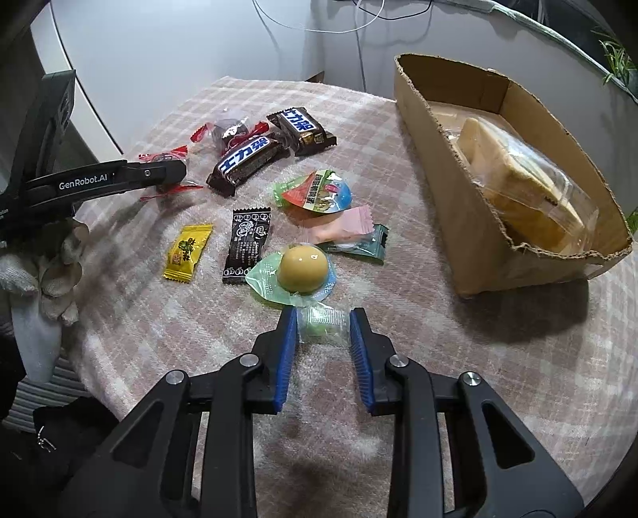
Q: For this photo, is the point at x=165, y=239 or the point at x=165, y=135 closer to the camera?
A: That's the point at x=165, y=239.
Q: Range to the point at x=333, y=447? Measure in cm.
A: Approximately 9.4 cm.
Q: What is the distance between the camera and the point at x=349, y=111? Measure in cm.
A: The point at x=349, y=111 sits about 23.6 cm away.
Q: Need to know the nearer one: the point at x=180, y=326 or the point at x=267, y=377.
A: The point at x=267, y=377.
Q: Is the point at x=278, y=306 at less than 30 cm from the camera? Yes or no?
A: Yes.
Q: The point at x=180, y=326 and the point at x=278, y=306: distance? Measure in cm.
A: That's roughly 6.7 cm.
